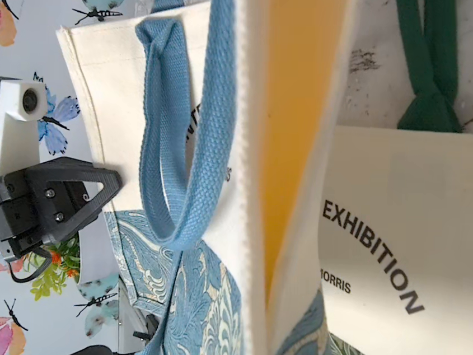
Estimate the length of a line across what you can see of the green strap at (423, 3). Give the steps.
Actual size ≈ 3.1 cm
Endpoints: (397, 5), (455, 1)
Size in the image = sqrt((455 - 397)^2 + (5 - 1)^2) = 58 px
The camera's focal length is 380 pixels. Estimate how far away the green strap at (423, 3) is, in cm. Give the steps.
Depth = focal length * actual size / size in the image = 380 * 3.1 / 58 = 20.3 cm
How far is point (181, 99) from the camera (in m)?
0.27
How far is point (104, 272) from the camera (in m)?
0.62
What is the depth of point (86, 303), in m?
0.81
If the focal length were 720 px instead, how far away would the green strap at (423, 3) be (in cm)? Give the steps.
Depth = focal length * actual size / size in the image = 720 * 3.1 / 58 = 38.5 cm
